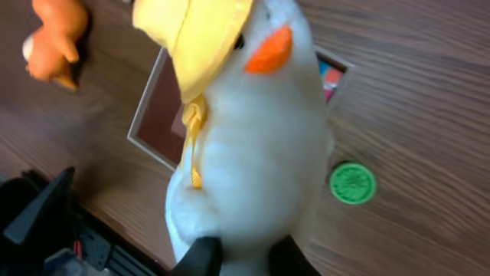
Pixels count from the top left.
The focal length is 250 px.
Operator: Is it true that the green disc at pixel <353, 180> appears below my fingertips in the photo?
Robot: no
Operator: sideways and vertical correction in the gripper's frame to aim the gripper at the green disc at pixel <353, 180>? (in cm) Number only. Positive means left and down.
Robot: [-13.3, 10.2]
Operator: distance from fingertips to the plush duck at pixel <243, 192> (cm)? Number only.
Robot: 2.3
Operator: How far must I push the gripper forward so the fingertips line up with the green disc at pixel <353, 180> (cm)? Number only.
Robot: 18.1
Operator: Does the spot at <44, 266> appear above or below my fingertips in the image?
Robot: below
